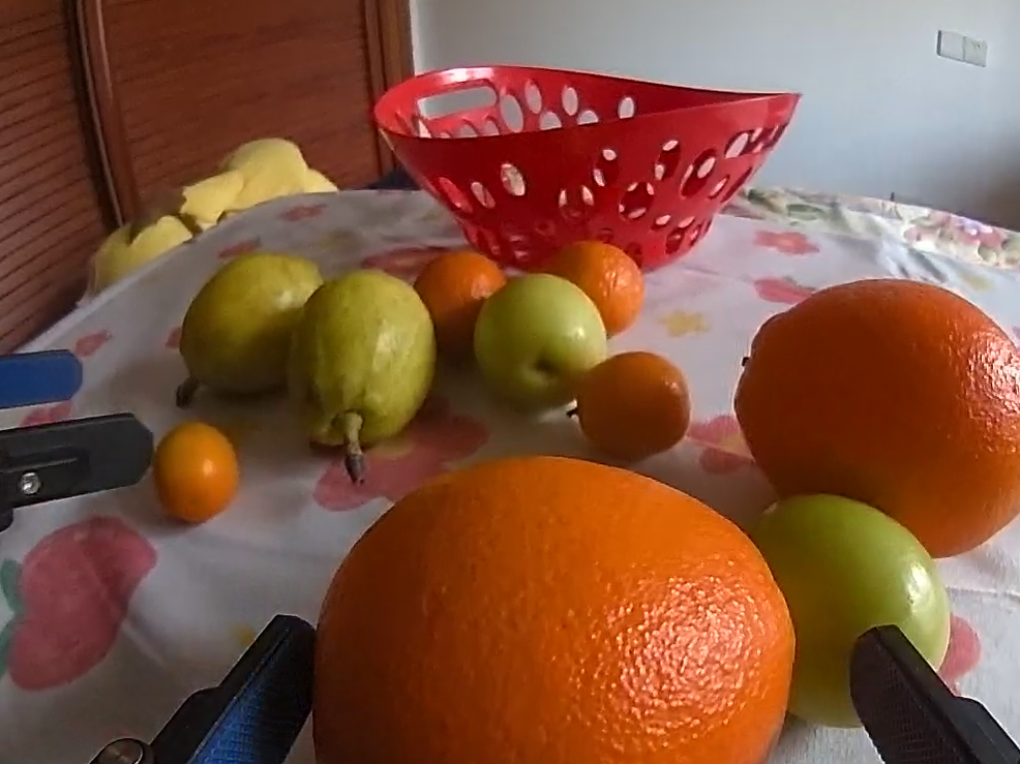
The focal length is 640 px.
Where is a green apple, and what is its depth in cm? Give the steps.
Pixel: (541, 334)
Opposite edges: (495, 391), (578, 287)
Apparent size = √((578 - 495)² + (391 - 287)²) = 133 px
True size ≈ 4.7 cm
Distance = focal length · true size / apparent size = 640 · 4.7 / 133 = 22.6 cm
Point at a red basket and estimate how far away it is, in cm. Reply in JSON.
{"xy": [541, 157], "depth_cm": 24.2}
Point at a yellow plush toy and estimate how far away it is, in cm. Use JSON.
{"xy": [260, 171], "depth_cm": 69.3}
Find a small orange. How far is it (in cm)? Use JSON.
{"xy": [197, 469], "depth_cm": 17.7}
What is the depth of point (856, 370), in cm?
14.7
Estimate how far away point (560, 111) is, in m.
0.413
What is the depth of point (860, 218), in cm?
116.9
